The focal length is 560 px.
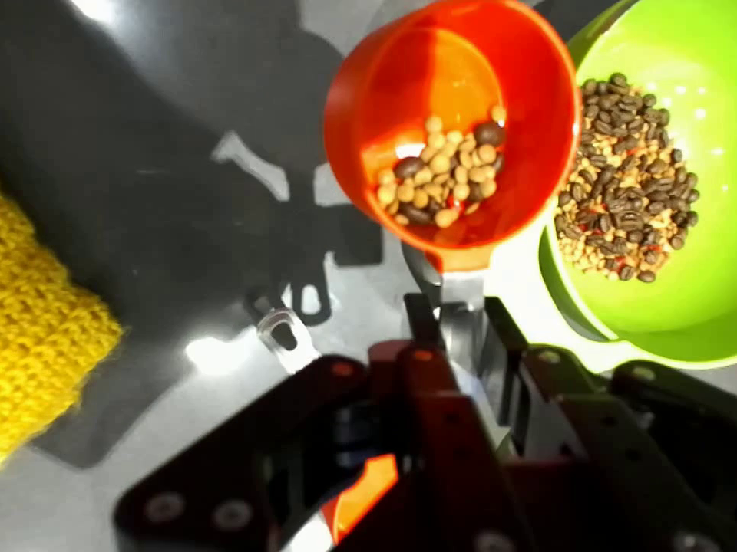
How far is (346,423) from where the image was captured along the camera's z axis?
11.6cm

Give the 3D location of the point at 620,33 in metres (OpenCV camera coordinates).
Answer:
(0.136, -0.131, 0.307)

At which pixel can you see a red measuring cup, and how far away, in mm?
[531, 92], 161 mm

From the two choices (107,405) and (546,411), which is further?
(107,405)

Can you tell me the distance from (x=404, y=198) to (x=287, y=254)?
13.7 cm

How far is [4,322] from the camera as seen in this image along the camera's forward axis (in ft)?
0.75

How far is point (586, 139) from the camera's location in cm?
31.8

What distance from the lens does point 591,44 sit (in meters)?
0.24

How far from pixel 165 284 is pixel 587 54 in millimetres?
218

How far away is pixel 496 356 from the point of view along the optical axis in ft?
0.50

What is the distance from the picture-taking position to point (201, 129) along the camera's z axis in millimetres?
274

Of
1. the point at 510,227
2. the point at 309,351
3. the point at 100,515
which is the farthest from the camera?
the point at 100,515

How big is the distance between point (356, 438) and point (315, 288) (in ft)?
0.61

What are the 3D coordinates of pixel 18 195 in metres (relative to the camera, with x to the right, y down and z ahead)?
(-0.160, -0.037, 0.253)

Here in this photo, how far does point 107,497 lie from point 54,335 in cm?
9.8

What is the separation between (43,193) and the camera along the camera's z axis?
25.6cm

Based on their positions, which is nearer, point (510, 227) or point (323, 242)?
point (510, 227)

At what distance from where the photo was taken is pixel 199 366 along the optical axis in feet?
0.95
